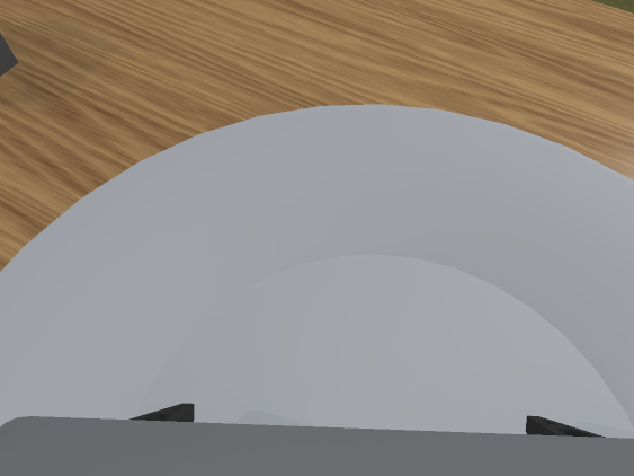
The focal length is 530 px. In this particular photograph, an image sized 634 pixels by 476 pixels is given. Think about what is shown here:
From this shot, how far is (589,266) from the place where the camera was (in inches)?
6.31

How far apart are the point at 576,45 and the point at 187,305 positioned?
19.3 cm

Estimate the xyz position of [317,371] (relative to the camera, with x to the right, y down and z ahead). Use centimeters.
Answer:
(0.0, 3.8, 15.0)

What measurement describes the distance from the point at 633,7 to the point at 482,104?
6.100ft

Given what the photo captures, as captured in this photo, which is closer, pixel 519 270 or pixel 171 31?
pixel 519 270

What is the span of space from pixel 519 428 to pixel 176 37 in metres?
0.197

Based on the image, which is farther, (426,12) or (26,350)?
(426,12)

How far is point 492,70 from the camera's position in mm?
217

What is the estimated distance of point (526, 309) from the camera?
0.525 feet

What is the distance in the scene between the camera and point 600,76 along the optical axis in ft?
0.708

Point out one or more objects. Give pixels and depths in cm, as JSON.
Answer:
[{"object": "plate", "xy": [342, 287], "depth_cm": 16.3}]

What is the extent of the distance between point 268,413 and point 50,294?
70mm

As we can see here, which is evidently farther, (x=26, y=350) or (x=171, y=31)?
(x=171, y=31)

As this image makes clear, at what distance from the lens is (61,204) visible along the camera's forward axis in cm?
18.3

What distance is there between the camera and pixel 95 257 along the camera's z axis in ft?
0.514

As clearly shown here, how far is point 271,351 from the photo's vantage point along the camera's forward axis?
0.153 meters

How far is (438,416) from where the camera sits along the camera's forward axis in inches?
5.68

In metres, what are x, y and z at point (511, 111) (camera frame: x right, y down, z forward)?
(0.076, -0.050, 0.206)
